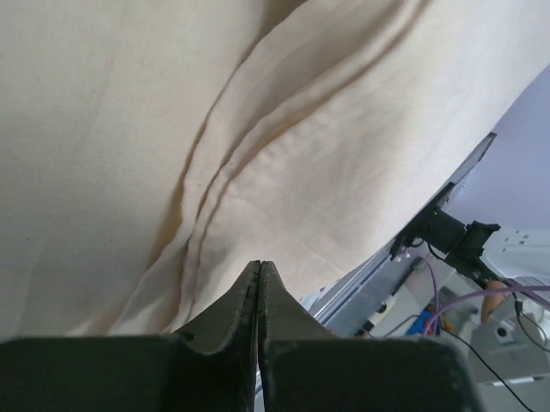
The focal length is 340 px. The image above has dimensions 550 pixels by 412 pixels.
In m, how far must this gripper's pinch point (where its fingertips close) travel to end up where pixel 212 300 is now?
0.030

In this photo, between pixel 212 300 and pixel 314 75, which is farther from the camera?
pixel 212 300

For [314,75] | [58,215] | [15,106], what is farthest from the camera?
[314,75]

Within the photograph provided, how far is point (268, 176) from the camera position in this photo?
129mm

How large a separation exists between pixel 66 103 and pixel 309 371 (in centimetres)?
8.1

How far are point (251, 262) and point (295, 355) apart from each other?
0.108 metres

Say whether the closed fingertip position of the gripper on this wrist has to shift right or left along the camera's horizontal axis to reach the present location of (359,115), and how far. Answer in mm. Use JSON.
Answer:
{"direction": "right", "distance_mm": 36}

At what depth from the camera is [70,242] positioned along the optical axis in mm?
100

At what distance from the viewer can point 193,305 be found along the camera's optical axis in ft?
0.489

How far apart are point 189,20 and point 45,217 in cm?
6.6

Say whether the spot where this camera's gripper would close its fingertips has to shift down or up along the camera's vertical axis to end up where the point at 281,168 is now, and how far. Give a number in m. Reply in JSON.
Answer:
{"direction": "up", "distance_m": 0.040}

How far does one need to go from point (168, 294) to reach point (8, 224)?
77mm

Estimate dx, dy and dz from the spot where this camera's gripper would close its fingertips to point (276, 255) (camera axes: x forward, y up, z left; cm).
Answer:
(1.4, 0.2, -0.6)

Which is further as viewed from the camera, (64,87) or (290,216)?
(290,216)

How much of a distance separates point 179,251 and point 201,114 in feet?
0.193

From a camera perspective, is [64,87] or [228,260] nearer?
[64,87]

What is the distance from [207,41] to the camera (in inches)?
3.75

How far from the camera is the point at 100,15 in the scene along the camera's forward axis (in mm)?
72

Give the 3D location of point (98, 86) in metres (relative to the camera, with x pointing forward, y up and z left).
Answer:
(0.080, 0.030, 0.044)

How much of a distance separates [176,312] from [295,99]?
111 mm

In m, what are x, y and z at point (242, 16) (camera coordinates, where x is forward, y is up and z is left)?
(0.099, 0.057, 0.011)

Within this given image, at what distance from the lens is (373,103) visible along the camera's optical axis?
0.385 feet

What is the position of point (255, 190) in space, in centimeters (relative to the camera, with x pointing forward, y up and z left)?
(13.3, 0.7, 1.0)

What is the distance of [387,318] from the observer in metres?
1.120

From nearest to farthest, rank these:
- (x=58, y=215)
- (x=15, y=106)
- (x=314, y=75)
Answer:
1. (x=15, y=106)
2. (x=58, y=215)
3. (x=314, y=75)

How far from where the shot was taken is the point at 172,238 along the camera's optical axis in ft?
0.437

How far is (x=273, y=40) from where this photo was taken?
0.340ft
